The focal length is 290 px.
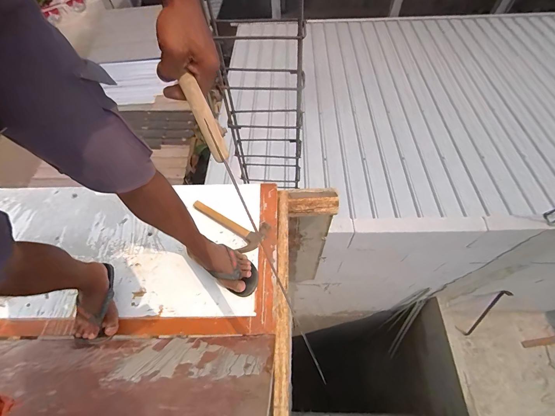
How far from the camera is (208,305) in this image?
77.4 cm

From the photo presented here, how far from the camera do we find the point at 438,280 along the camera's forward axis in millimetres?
1862

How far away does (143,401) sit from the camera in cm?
44.5

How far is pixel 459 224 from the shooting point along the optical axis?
4.038 feet

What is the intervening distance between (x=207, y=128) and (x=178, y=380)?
1.477 feet

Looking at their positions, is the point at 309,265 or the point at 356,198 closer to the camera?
the point at 356,198

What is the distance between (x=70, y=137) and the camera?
1.350 ft

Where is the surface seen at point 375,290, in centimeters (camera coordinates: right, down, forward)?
(74.8, 62.7, 218.1)

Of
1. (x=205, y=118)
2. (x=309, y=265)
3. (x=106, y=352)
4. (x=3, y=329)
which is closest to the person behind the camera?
(x=205, y=118)

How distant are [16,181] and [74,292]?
52.2 centimetres

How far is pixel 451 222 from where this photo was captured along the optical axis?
1237 millimetres

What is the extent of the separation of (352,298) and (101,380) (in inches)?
82.53

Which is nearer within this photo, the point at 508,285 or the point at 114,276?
the point at 114,276

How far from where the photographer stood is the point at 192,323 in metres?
0.756

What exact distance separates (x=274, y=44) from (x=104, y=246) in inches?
31.01

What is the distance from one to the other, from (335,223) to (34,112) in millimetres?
1085

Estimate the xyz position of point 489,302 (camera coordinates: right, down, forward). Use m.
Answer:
(1.617, 0.723, 2.177)

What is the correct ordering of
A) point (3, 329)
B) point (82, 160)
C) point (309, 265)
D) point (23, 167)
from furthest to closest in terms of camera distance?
point (309, 265)
point (23, 167)
point (3, 329)
point (82, 160)

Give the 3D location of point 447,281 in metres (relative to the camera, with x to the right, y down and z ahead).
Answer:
(1.086, 0.471, 1.827)

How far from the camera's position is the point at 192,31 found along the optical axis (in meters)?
0.328

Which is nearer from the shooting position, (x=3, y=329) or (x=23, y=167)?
(x=3, y=329)

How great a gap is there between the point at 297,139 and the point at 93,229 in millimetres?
689

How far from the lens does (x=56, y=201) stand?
0.961 m
